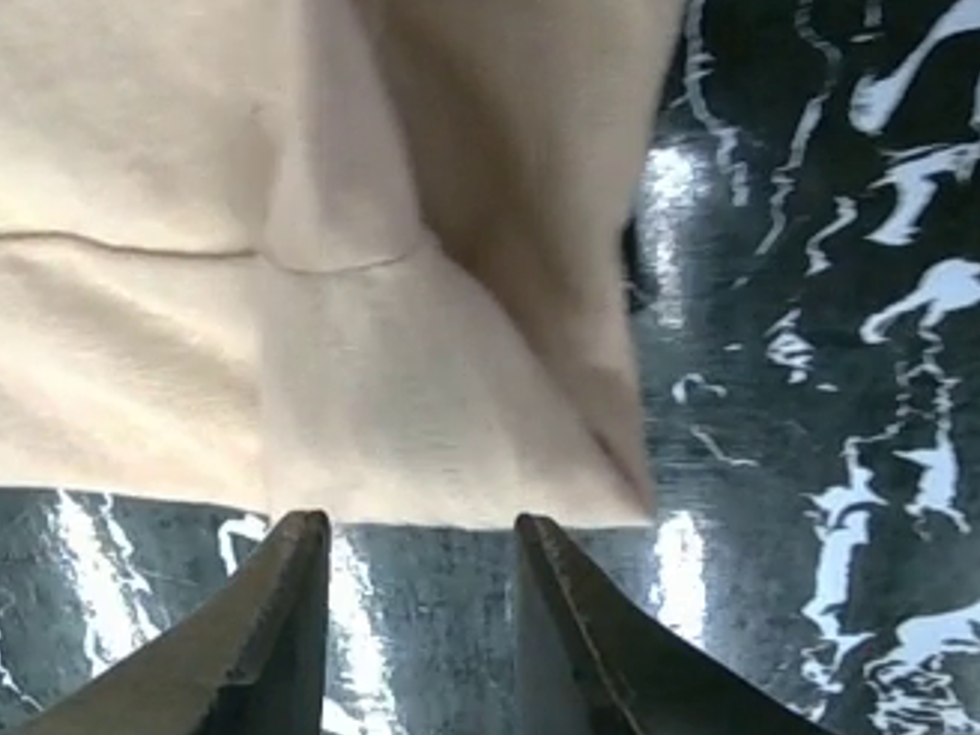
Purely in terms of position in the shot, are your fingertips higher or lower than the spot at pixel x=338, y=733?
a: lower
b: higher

b: higher

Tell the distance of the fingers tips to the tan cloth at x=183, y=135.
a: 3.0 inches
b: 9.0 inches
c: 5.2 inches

a: 3.0 inches

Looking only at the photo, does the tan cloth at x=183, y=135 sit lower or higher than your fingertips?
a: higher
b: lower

a: higher

